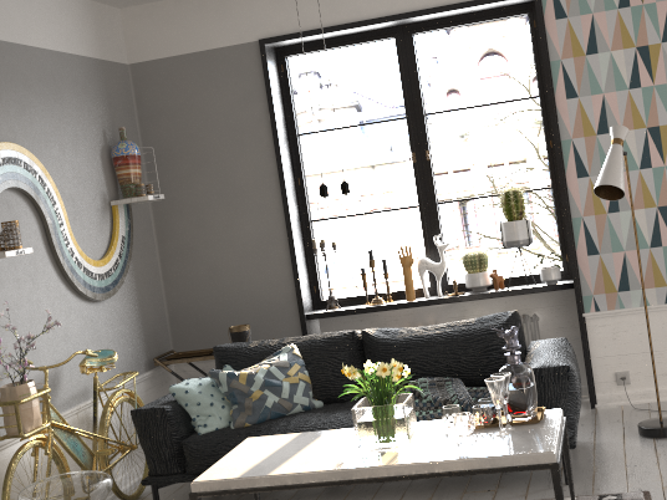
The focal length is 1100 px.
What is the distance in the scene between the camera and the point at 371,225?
38.8 metres

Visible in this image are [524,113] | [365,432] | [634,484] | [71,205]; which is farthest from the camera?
[524,113]

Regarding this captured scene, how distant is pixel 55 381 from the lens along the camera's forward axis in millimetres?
5988

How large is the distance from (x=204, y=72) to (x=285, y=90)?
0.55 meters

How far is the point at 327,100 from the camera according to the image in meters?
38.8

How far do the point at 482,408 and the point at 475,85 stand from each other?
3379 cm

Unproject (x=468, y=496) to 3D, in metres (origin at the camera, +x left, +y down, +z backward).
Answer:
(-0.66, 1.20, -5.38)

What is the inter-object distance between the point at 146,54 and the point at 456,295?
263 cm

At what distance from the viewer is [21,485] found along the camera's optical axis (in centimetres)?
554

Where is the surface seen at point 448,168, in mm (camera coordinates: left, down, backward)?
(-3981, -2820, -37969)

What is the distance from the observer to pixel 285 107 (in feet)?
24.3

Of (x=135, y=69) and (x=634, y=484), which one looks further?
(x=135, y=69)

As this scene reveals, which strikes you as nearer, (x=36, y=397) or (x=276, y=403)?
(x=36, y=397)

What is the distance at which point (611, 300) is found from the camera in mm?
6813

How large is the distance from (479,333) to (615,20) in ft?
7.23

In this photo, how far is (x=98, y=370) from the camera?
5.99 meters

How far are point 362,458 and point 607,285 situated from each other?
299cm

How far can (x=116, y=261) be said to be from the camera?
6.80 metres

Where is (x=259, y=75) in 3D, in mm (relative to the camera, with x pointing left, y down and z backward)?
(486, -1150, -7233)

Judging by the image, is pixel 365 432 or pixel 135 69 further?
pixel 135 69

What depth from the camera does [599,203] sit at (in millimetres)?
6778

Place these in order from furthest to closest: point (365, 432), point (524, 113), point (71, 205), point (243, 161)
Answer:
point (524, 113), point (243, 161), point (71, 205), point (365, 432)

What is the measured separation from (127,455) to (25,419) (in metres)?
1.56
